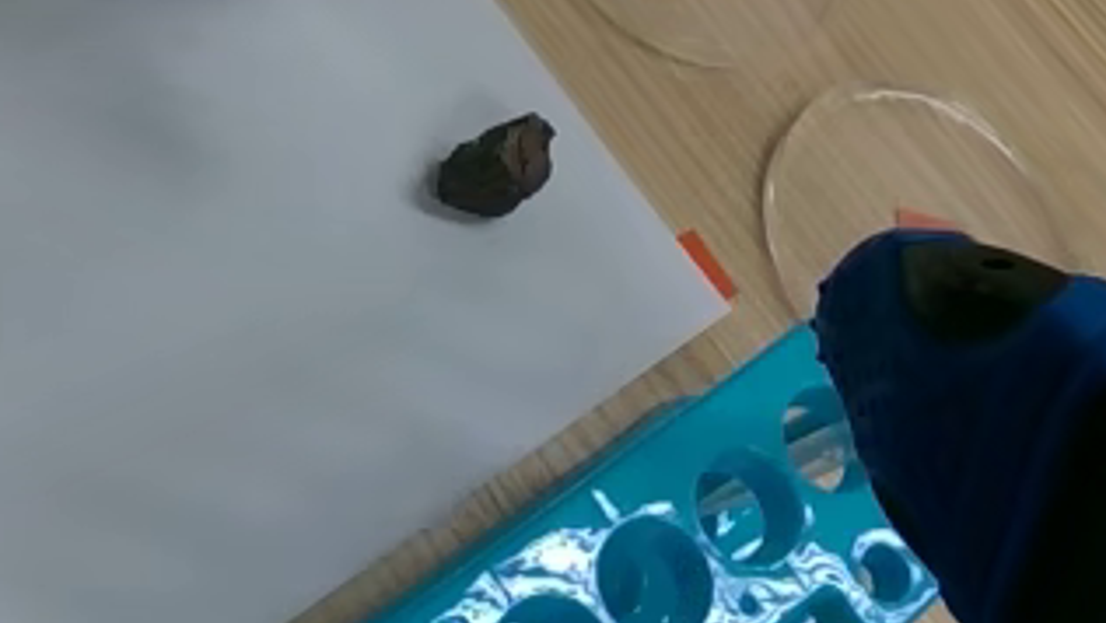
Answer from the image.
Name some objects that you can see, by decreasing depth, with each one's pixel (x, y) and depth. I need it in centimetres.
1. clear glass petri dish: [852, 166], 36.3 cm
2. dark brown rock: [498, 169], 30.5 cm

